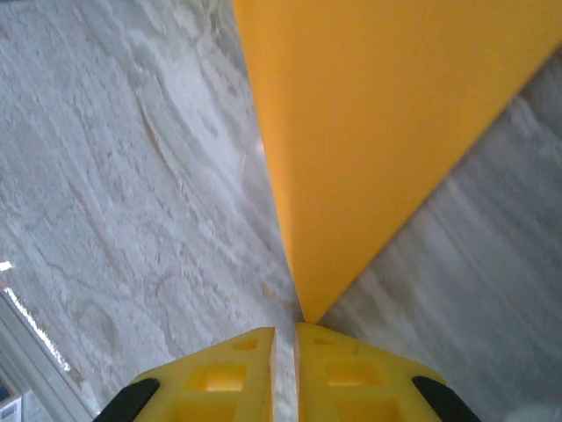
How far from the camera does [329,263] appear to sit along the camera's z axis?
0.272 feet

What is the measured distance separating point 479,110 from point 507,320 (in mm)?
40

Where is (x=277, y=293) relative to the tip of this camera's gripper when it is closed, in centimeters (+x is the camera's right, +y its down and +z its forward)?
(-0.2, -1.3, 0.2)

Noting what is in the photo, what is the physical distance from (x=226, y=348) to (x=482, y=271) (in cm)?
5.5

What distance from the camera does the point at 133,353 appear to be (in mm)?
151

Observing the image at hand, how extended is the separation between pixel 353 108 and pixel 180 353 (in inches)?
4.37

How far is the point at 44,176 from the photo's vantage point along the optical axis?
148 millimetres

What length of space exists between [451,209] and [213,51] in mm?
65

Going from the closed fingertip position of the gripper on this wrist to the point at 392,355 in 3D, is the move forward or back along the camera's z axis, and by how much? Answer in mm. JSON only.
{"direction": "back", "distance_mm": 22}

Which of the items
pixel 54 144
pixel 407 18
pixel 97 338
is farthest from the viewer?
pixel 97 338

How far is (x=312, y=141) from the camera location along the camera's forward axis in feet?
0.250

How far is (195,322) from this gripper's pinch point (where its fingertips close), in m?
0.041

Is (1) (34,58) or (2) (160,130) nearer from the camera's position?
(2) (160,130)

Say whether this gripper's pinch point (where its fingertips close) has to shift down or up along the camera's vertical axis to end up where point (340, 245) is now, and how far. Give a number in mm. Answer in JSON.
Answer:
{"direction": "up", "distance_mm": 27}

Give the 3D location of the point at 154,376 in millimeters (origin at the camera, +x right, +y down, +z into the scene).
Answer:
(-24, 32, 65)

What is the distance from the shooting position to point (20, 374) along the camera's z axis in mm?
258

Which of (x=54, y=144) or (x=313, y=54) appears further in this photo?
(x=54, y=144)

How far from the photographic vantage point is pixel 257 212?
0.297ft

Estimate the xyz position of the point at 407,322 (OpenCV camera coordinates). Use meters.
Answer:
(0.028, 0.025, 0.077)

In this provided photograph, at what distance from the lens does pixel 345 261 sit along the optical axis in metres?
0.081

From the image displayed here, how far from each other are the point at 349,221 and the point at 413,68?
3.3 centimetres

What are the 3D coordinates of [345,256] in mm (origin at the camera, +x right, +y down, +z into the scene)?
(15, 10, 80)

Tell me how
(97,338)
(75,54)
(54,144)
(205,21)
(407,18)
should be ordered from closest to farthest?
(407,18) → (205,21) → (75,54) → (54,144) → (97,338)

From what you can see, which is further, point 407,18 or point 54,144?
point 54,144

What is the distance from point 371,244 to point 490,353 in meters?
0.032

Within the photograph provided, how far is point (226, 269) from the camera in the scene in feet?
0.339

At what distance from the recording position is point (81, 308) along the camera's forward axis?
16.6 cm
